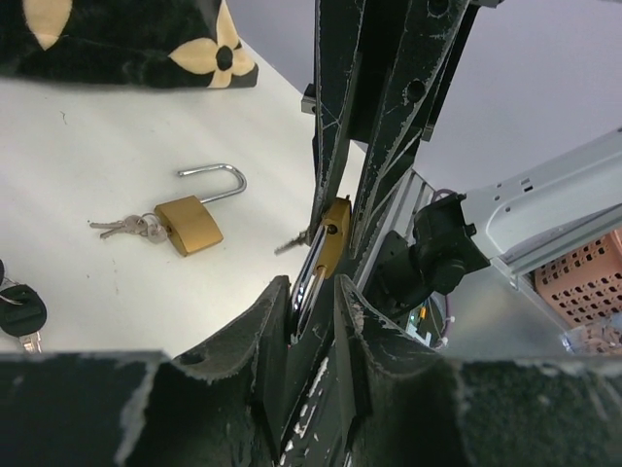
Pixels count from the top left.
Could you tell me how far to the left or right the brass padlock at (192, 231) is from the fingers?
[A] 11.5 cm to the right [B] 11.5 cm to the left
B
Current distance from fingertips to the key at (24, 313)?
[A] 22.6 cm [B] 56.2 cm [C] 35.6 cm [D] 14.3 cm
A
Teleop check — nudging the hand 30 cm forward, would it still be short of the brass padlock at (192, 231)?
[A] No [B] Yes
A
